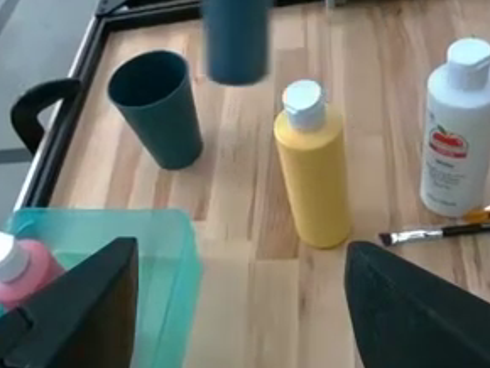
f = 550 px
Moving the dark round cup away from the photo's centre by pulling: which side is the puller on, left or right?
left
Where should a robot be, left or right of the dark round cup, to pull it away from the side edge of the picture it's nearest?
right
